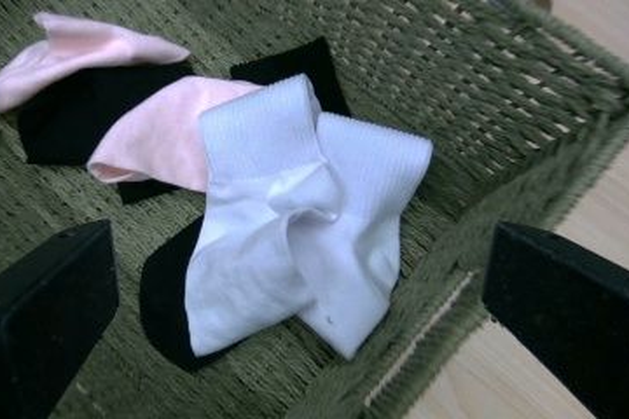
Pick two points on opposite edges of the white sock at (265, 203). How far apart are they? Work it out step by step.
True size ≈ 14.4 cm
Edges: (255, 330), (276, 85)
Size in pixels = √((276 − 255)² + (330 − 85)²) = 246 px
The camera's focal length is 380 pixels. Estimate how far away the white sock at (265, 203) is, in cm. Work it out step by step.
Distance = focal length × true size ÷ size in pixels = 380 × 14.4 ÷ 246 = 22.2 cm
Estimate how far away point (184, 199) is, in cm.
26.2
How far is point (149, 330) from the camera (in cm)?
23.9
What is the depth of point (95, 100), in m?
0.261
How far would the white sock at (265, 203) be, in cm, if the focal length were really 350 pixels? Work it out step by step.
Distance = focal length × true size ÷ size in pixels = 350 × 14.4 ÷ 246 = 20.5 cm
